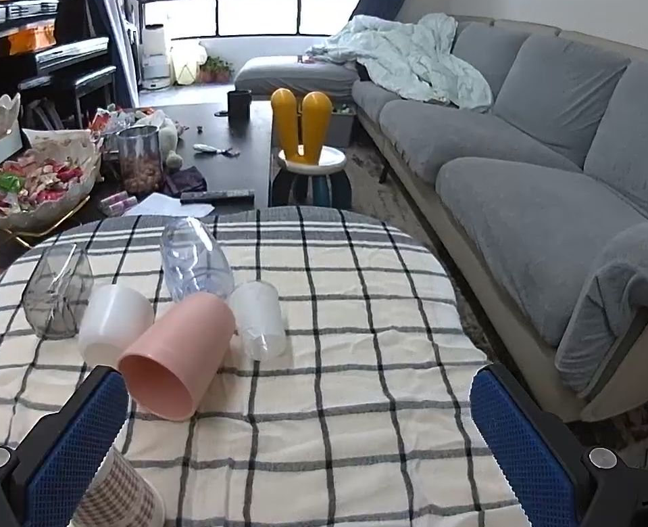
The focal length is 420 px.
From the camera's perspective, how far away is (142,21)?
150.13 inches

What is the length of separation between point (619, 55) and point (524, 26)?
2.911 ft

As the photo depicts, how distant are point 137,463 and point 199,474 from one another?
2.02 inches

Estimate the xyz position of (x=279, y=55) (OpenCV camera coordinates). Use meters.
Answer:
(-0.483, -2.360, 4.300)

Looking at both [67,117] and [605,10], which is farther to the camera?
[67,117]

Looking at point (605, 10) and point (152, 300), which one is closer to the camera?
point (152, 300)

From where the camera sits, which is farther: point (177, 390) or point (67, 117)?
point (67, 117)

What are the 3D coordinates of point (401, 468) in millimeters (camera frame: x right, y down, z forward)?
(62, 159, 293)

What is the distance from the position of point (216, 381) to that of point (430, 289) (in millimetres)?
268

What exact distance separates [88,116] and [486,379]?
318.1 centimetres

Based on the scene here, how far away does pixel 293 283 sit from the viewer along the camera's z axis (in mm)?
482

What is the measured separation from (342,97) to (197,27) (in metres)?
2.764

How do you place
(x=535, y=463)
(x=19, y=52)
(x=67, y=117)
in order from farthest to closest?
(x=67, y=117), (x=19, y=52), (x=535, y=463)

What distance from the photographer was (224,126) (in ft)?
4.385

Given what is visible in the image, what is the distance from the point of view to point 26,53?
1661 mm

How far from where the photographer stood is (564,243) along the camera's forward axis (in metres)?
0.741

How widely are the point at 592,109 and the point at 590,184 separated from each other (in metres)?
0.389

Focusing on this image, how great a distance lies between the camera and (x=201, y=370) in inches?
12.12

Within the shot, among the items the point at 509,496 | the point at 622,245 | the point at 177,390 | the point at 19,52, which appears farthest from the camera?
the point at 19,52

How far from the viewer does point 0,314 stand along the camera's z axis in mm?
385

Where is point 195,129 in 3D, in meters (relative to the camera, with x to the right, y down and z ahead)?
(-0.426, -0.447, 1.298)

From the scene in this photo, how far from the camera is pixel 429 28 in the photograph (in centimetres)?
236.7

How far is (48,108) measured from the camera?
6.623 ft
